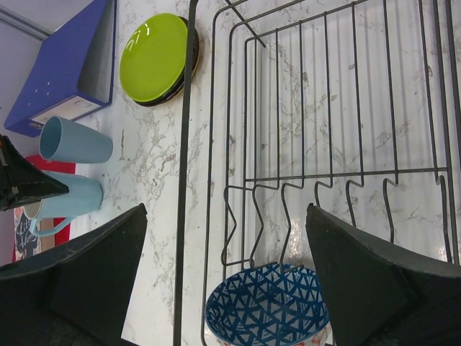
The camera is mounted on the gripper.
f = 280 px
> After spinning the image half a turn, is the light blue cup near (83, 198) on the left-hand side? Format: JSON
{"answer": "no"}
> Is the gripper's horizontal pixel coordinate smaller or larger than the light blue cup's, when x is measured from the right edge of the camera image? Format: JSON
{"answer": "smaller"}
